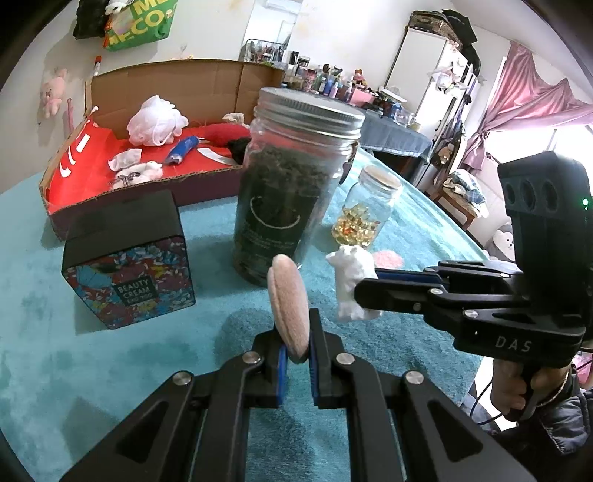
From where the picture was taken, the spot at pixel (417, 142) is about 125 cm away.
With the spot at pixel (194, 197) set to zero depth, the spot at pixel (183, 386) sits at -14 cm.
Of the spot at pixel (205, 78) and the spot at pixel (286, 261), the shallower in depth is the spot at pixel (286, 261).
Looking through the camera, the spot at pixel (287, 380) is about 12 cm away.
